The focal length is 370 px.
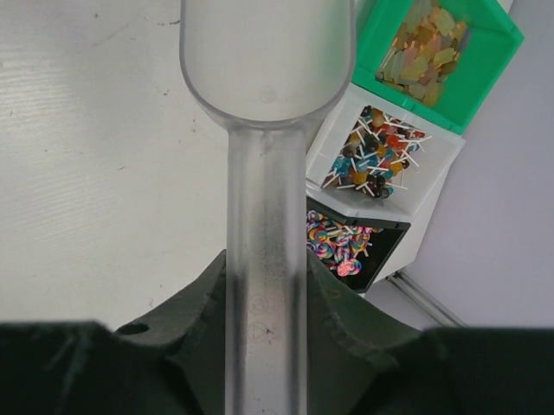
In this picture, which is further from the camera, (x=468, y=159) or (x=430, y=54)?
(x=468, y=159)

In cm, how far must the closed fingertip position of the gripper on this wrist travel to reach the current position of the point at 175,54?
21.0

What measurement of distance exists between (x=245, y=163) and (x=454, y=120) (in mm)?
408

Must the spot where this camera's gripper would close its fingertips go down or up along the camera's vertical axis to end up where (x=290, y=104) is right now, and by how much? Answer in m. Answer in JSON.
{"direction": "up", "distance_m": 0.050}

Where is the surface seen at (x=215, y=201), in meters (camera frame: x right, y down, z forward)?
(-0.064, -0.006, 0.391)

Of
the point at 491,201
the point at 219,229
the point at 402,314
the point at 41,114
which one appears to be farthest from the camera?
the point at 402,314

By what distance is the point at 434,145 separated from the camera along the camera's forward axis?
0.46m

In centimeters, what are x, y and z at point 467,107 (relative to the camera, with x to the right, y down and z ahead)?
(22.2, -11.6, 43.8)

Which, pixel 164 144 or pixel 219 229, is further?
pixel 219 229

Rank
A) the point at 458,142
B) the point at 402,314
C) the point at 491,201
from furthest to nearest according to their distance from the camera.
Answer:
1. the point at 402,314
2. the point at 491,201
3. the point at 458,142

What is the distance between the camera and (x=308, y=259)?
126 mm

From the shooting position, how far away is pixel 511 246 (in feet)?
1.95

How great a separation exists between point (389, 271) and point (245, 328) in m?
0.64

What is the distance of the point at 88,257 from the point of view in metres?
0.34

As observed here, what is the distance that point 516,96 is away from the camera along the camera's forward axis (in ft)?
1.73

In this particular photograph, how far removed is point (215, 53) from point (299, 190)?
0.05 m

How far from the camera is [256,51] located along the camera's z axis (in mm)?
109

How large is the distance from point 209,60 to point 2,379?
9.7 cm

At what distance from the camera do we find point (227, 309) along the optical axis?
10.8cm

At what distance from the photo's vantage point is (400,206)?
0.48m

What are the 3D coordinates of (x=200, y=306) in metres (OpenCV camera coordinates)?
(-0.018, 0.023, 0.086)

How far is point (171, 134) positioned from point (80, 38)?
0.10m

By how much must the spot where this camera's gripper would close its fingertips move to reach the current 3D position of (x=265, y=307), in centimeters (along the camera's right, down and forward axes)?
(0.0, 1.1, -3.5)

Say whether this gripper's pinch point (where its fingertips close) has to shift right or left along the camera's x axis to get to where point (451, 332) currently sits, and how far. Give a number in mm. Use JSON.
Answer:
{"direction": "right", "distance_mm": 20}

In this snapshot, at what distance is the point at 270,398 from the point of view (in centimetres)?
11.1

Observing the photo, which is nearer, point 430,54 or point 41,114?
point 41,114

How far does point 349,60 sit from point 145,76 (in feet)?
0.72
